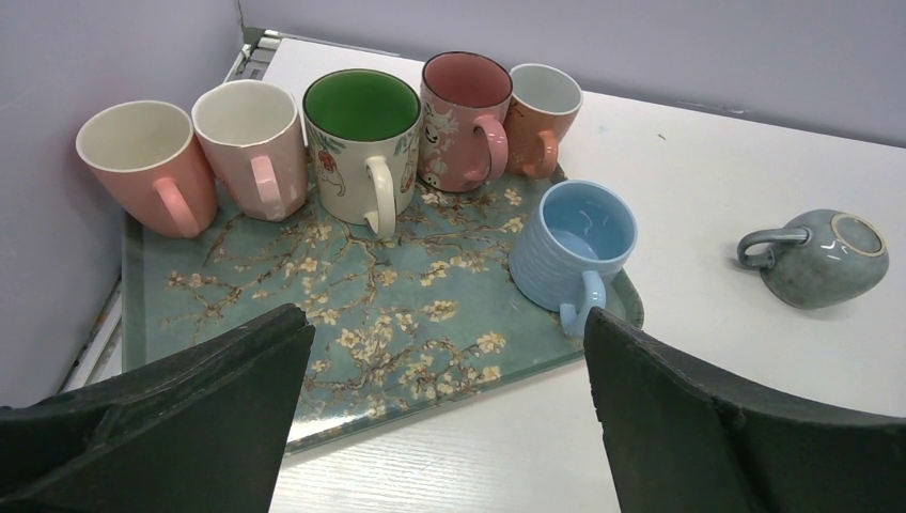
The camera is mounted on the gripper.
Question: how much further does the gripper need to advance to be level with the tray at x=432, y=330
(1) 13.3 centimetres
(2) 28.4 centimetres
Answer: 1

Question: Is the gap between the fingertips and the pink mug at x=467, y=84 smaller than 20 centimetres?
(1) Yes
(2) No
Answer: 2

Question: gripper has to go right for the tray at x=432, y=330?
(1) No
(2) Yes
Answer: 1

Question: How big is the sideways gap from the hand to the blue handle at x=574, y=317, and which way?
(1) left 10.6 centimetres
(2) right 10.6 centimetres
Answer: 2

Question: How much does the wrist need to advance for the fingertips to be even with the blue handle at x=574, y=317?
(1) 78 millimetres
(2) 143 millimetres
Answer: 2

